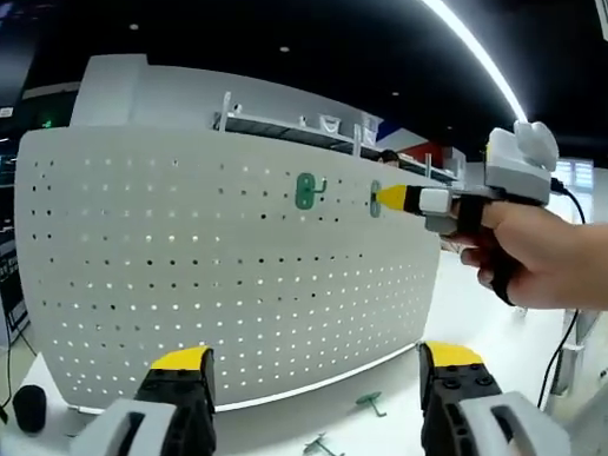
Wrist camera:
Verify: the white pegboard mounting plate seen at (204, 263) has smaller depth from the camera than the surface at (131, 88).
Yes
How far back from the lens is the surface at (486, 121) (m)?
Close to 3.133 meters.
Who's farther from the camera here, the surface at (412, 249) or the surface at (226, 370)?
The surface at (412, 249) is farther.
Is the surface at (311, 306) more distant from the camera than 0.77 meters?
No
